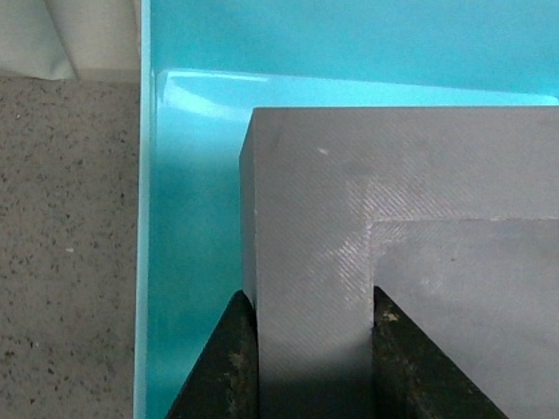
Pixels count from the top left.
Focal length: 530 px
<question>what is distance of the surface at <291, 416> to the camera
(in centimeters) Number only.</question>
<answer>8.5</answer>
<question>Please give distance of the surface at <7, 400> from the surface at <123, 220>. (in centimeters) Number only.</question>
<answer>10.5</answer>
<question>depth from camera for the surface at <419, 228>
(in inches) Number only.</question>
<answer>4.1</answer>
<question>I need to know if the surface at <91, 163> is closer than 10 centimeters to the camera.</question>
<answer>No.</answer>
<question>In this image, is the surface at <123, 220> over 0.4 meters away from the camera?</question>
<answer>No.</answer>
